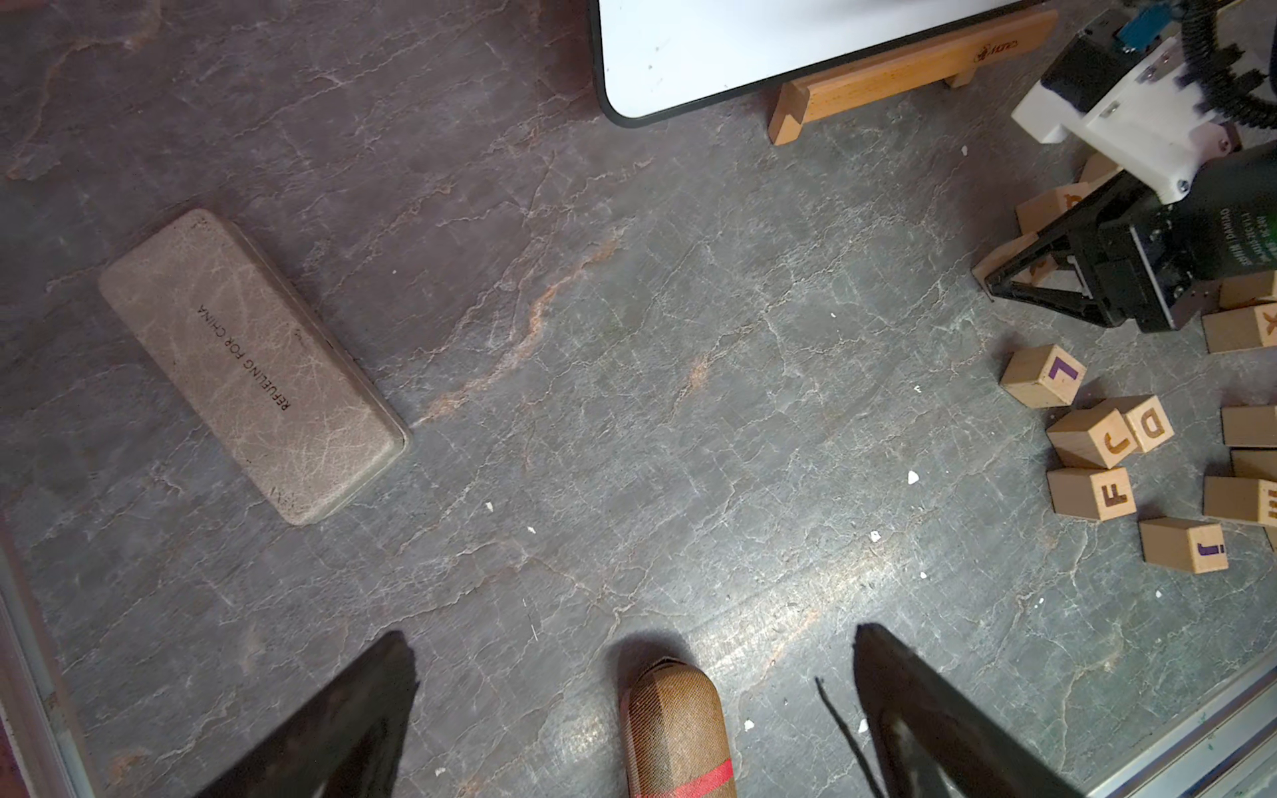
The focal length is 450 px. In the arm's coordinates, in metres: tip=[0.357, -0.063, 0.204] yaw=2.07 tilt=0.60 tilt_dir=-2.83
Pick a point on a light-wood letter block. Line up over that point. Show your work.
Light-wood letter block: pixel (1044, 375)
Where the gripper would land: (596, 518)
Error right in the picture: about 0.305 m
Error up in the picture: about 0.085 m
Picture right, in the arm's axes = (cos(yaw), sin(yaw)) = (cos(2.07), sin(2.07)) = (-0.479, 0.878)
Picture up, in the arm's axes = (-sin(yaw), cos(yaw)) = (-0.878, -0.479)
Move = error right * picture right + error up * picture up = 0.305 * (-0.479, 0.878) + 0.085 * (-0.878, -0.479) = (-0.221, 0.227) m
Goal = tip + move = (0.357, -0.063) + (-0.221, 0.227) = (0.136, 0.164) m
Distance to move = sqrt((-0.221)^2 + 0.227^2) = 0.317 m
Lined up before the move (within 0.02 m)? 0.317 >= 0.02, so no
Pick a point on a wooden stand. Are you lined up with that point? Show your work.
Wooden stand: pixel (946, 59)
Where the gripper would land: (596, 518)
Error right in the picture: about 0.220 m
Error up in the picture: about 0.271 m
Picture right, in the arm's axes = (cos(yaw), sin(yaw)) = (cos(2.07), sin(2.07)) = (-0.479, 0.878)
Picture up, in the arm's axes = (-sin(yaw), cos(yaw)) = (-0.878, -0.479)
Move = error right * picture right + error up * picture up = 0.220 * (-0.479, 0.878) + 0.271 * (-0.878, -0.479) = (-0.343, 0.063) m
Goal = tip + move = (0.357, -0.063) + (-0.343, 0.063) = (0.014, 0.000) m
Distance to move = sqrt((-0.343)^2 + 0.063^2) = 0.349 m
Lined up (within 0.02 m)? 0.349 >= 0.02, so no
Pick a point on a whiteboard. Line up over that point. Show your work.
Whiteboard: pixel (676, 51)
Where the gripper would land: (596, 518)
Error right in the picture: about 0.038 m
Error up in the picture: about 0.232 m
Picture right, in the arm's axes = (cos(yaw), sin(yaw)) = (cos(2.07), sin(2.07)) = (-0.479, 0.878)
Picture up, in the arm's axes = (-sin(yaw), cos(yaw)) = (-0.878, -0.479)
Move = error right * picture right + error up * picture up = 0.038 * (-0.479, 0.878) + 0.232 * (-0.878, -0.479) = (-0.222, -0.078) m
Goal = tip + move = (0.357, -0.063) + (-0.222, -0.078) = (0.135, -0.141) m
Distance to move = sqrt((-0.222)^2 + (-0.078)^2) = 0.235 m
Lined up before the move (within 0.02 m)? 0.235 >= 0.02, so no
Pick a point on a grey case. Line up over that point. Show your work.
Grey case: pixel (273, 384)
Where the gripper would land: (596, 518)
Error right in the picture: about -0.171 m
Error up in the picture: about 0.074 m
Picture right, in the arm's axes = (cos(yaw), sin(yaw)) = (cos(2.07), sin(2.07)) = (-0.479, 0.878)
Picture up, in the arm's axes = (-sin(yaw), cos(yaw)) = (-0.878, -0.479)
Move = error right * picture right + error up * picture up = -0.171 * (-0.479, 0.878) + 0.074 * (-0.878, -0.479) = (0.017, -0.186) m
Goal = tip + move = (0.357, -0.063) + (0.017, -0.186) = (0.374, -0.249) m
Distance to move = sqrt(0.017^2 + (-0.186)^2) = 0.187 m
Lined up before the move (within 0.02 m)? 0.187 >= 0.02, so no
